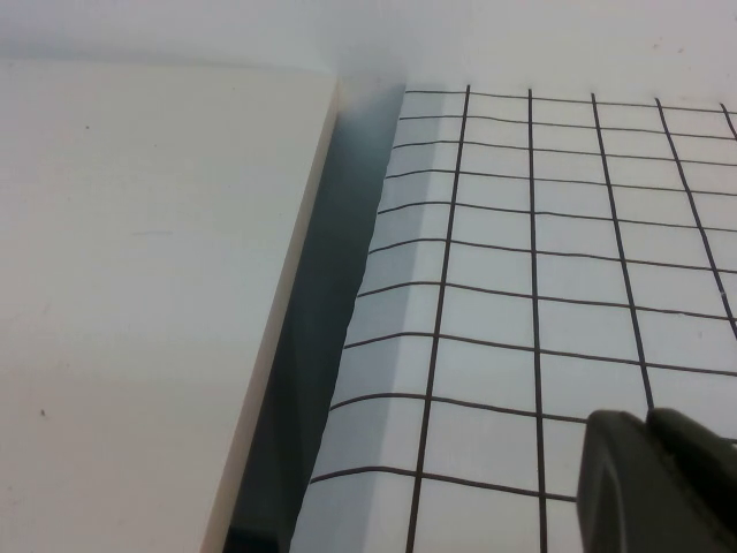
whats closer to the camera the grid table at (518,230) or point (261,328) It looks like point (261,328) is nearer.
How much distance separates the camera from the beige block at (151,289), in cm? I'd say 39.0 cm.
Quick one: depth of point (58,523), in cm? Roughly 28.2 cm.
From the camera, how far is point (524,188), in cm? Maybe 49.4 cm.
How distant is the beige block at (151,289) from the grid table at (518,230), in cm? Straight line: 23.1 cm.
